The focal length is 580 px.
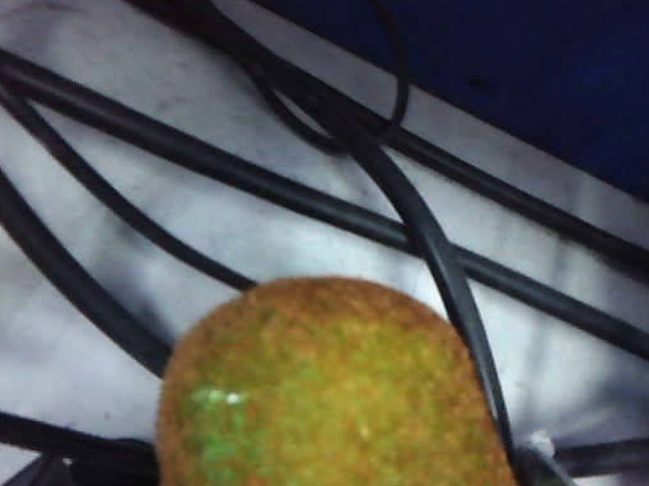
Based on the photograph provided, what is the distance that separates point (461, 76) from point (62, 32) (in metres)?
0.110

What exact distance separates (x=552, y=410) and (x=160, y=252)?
0.107 m

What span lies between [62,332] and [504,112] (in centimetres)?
12.7

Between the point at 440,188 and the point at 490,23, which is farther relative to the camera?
the point at 440,188

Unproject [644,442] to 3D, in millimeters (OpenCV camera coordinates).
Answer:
(76, 47, 137)

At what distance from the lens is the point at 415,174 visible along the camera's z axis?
16.9 centimetres

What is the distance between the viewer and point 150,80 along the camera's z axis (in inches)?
6.32

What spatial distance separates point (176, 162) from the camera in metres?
0.139

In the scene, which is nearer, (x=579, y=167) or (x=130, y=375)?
(x=130, y=375)

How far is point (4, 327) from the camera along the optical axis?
0.411 ft

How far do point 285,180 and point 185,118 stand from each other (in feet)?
0.121

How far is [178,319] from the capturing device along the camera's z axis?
0.135m

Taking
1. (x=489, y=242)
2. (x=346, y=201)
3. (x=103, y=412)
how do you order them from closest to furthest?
(x=103, y=412) < (x=346, y=201) < (x=489, y=242)

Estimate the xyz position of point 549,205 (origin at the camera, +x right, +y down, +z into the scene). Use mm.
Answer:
(65, -11, 165)

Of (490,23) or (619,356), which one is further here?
(619,356)

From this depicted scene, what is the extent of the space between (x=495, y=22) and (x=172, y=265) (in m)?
0.096

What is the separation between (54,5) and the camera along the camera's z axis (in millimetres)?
162

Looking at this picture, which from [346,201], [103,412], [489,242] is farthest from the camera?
[489,242]

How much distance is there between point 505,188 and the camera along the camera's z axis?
163 millimetres

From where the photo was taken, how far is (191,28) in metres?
0.164

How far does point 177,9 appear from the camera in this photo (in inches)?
6.27

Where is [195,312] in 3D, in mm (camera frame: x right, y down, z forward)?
(-30, 16, 137)

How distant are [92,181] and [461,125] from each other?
0.104m
